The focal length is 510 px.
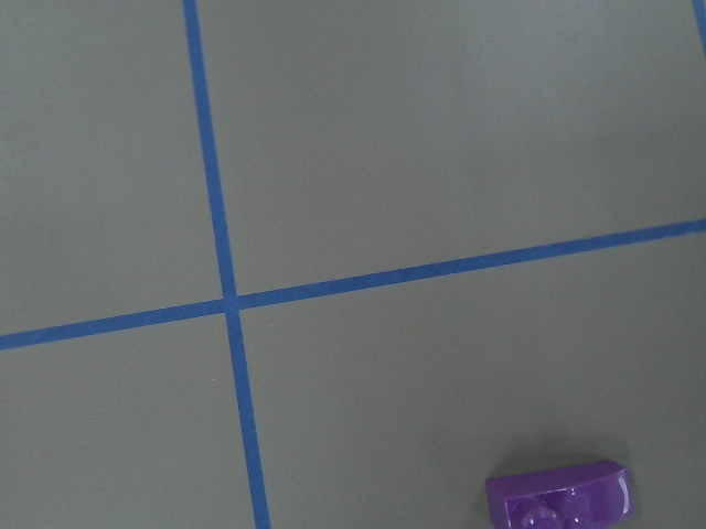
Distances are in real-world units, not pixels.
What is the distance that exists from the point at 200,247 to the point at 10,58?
200mm

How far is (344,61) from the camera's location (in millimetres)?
390

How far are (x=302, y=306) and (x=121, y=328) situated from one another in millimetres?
127

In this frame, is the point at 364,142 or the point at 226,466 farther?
the point at 364,142

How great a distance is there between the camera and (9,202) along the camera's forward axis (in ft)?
1.195

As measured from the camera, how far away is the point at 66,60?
1.239ft

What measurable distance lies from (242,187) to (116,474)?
0.711 feet

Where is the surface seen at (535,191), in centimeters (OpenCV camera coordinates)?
(13.8, -5.8, 38.8)

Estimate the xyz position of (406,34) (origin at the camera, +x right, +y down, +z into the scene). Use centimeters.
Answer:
(4.1, -18.0, 39.5)

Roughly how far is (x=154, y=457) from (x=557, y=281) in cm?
31.4

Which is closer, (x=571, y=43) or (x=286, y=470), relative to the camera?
(x=286, y=470)

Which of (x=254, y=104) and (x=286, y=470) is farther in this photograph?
(x=254, y=104)

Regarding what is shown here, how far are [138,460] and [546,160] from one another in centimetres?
36.6

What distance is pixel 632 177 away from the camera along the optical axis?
0.394m

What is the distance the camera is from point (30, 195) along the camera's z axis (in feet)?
1.200

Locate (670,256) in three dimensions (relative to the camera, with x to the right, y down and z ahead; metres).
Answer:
(0.240, -0.009, 0.389)

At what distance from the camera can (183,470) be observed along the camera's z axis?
0.352 metres

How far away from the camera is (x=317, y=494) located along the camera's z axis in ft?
1.167

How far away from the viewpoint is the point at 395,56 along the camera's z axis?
0.393 metres

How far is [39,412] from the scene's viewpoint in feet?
1.150

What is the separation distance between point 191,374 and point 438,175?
0.230 metres
